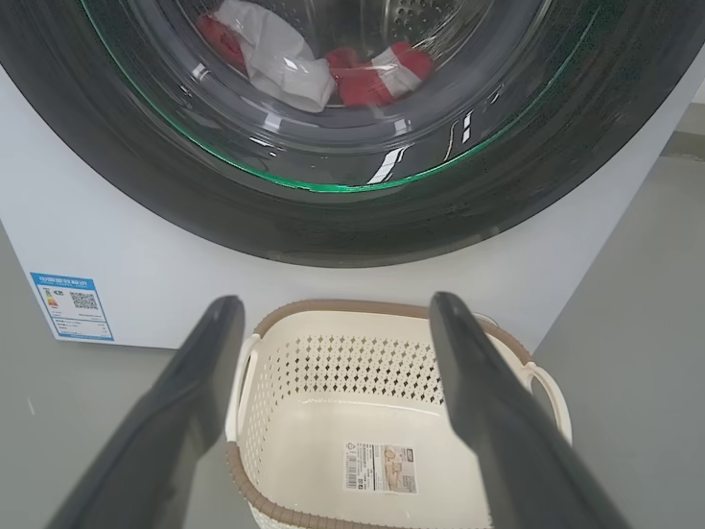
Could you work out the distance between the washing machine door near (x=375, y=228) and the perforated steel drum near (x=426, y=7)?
20.5 centimeters.

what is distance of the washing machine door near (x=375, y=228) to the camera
40.6 centimeters.

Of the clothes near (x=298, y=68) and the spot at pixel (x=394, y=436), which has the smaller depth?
The clothes near (x=298, y=68).

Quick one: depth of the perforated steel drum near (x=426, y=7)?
41.5 centimeters.

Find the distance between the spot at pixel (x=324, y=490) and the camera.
51.2 centimeters.

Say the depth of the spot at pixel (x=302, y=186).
39.2 centimeters.

